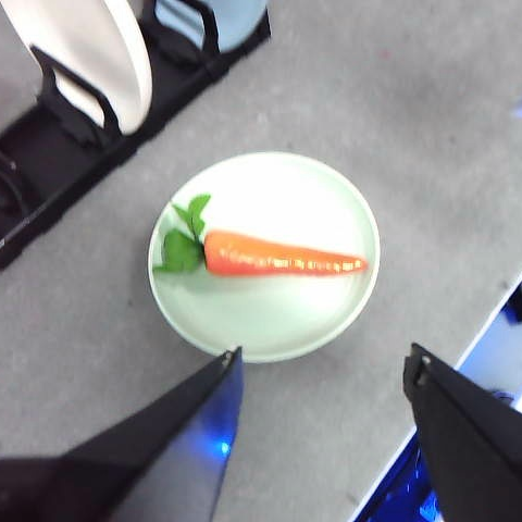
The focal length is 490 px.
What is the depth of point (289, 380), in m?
0.411
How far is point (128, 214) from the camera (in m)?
0.477
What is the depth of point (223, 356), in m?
0.120
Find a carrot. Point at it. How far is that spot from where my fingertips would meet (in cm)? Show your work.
Where the fingertips would meet: pixel (325, 361), depth ≈ 13.3 cm
Carrot: pixel (232, 255), depth ≈ 42.3 cm
Ahead = object depth − fingertip depth = 42.3 − 13.3 = 29.0 cm
Right of the fingertips ≈ -8.0 cm
Down from the fingertips ≈ -3.3 cm
Total distance = √(ahead² + right² + down²) = √(29.0² + (-8.0)² + (-3.3)²) = 30.3 cm
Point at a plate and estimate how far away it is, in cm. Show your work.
Pixel: (275, 196)
Edges: (263, 152), (263, 361)
Span in pixels = 361 − 152 = 209 px
Real span ≈ 19.9 cm
Depth = focal length × real span ÷ span in pixels = 490 × 19.9 ÷ 209 = 46.7 cm
